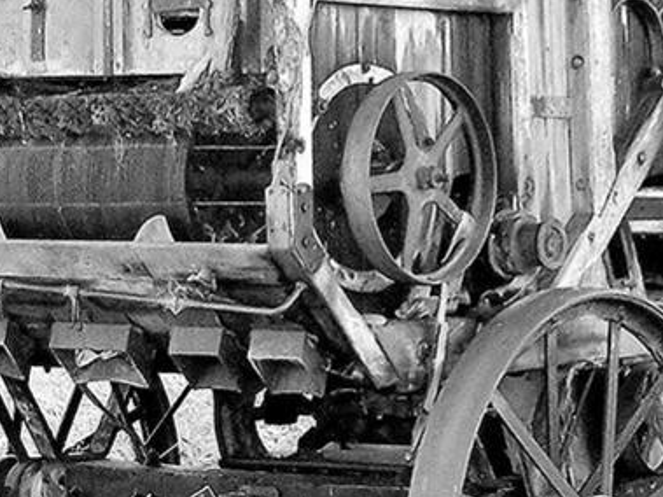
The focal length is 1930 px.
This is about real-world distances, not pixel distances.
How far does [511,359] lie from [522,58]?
1066 mm

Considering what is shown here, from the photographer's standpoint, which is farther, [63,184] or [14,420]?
[14,420]

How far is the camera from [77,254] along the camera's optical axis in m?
5.35

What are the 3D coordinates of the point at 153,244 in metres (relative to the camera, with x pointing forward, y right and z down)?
(5.17, -0.47, -0.01)

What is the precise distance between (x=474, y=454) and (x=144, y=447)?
1.21 metres

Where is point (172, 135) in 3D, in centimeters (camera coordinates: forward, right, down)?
(534, -44, -31)

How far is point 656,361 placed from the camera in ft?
18.5

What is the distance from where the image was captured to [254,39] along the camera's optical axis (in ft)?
17.5

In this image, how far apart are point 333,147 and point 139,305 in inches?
29.5

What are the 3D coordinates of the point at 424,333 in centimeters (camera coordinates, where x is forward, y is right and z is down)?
(530, 26, 23)

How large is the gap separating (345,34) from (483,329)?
889mm

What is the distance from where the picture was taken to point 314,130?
5.15 m

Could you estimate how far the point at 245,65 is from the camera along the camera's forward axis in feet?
17.5

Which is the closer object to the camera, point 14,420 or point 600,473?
point 600,473

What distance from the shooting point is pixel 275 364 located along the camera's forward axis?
5297 mm

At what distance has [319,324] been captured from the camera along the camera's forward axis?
515 cm

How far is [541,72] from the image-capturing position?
18.8ft

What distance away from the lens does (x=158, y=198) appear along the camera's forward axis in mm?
5332

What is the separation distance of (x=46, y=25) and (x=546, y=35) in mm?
1492

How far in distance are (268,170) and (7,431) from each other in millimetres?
1895
